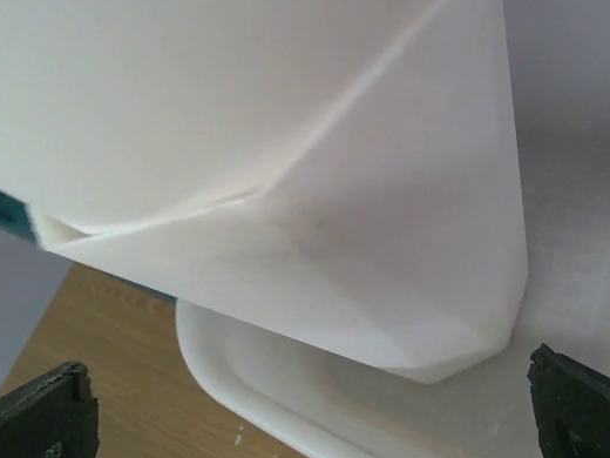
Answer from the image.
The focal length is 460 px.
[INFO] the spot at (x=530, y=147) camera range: 40.7 cm.
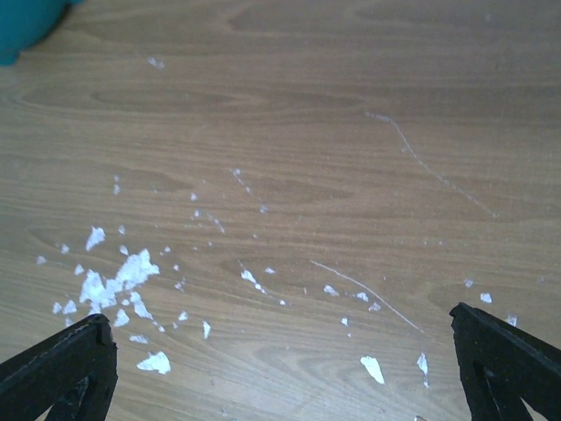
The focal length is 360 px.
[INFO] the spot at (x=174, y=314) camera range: 30.9 cm.
